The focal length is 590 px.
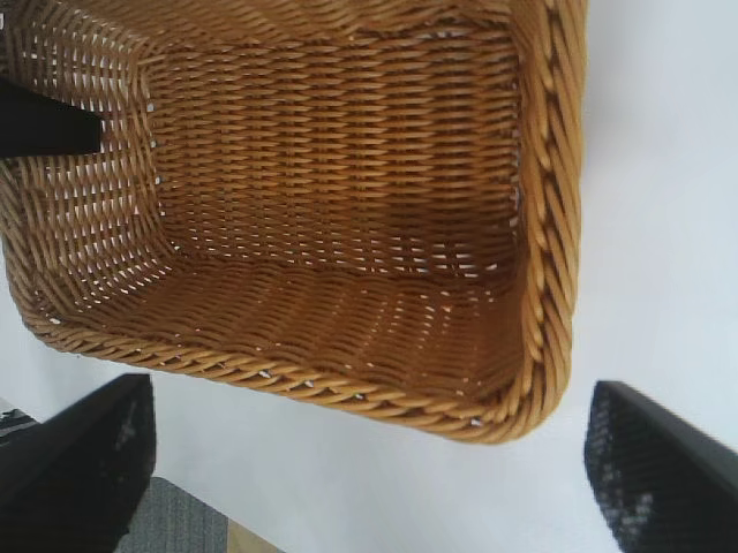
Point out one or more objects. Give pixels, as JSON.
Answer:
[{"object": "basket", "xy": [542, 230]}]

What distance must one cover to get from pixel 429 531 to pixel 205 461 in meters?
0.185

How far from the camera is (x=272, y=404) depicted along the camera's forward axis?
1.292 feet

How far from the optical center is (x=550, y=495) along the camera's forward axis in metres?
0.299

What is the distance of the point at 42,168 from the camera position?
31.6 cm

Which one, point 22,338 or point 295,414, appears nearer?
point 295,414

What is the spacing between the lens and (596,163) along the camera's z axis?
0.269 m

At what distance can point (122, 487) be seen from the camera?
10.7 centimetres

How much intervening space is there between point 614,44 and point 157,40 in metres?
0.244

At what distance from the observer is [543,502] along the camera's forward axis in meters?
0.301

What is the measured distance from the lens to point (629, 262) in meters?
0.267

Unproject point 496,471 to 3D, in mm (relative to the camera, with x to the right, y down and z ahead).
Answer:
(65, 109, 312)

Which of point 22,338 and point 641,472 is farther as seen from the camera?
point 22,338

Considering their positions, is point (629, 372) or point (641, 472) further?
point (629, 372)

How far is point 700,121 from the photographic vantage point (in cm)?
24.7

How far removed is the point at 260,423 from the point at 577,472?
20.9 cm

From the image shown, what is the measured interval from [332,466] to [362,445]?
3.0 centimetres

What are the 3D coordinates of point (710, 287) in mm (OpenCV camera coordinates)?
(142, 10, 251)
